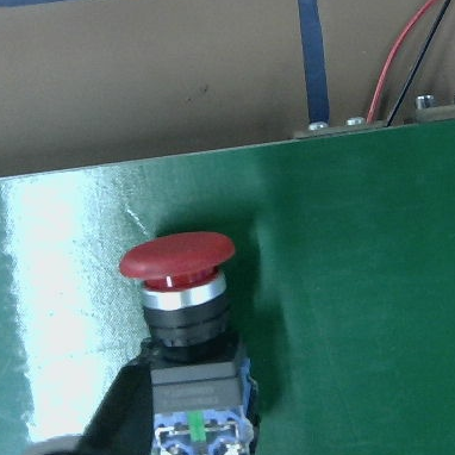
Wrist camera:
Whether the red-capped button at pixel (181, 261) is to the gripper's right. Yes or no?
No
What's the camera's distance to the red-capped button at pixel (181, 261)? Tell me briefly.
Roughly 18.8 cm.
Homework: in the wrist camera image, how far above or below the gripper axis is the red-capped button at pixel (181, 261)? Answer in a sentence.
That's 2.5 cm up, gripper frame.
